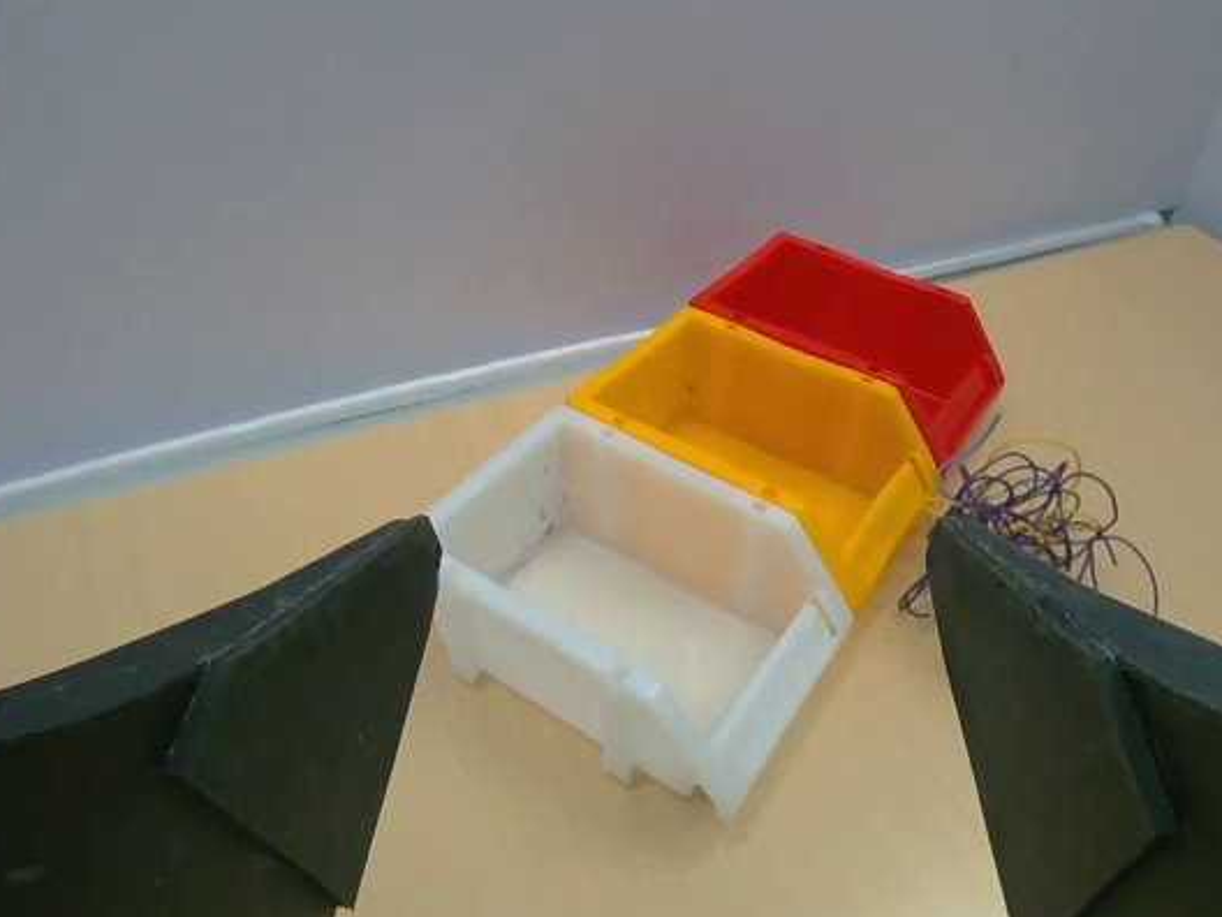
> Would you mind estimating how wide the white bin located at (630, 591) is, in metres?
I'd say 0.129 metres.
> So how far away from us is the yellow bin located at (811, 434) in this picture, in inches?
Somewhere near 21.5 inches.
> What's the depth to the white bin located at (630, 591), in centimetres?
The white bin located at (630, 591) sits about 47.8 centimetres away.
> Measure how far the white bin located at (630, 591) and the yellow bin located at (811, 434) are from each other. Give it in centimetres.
About 14.8 centimetres.
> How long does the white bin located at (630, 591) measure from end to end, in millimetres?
Estimated 186 millimetres.
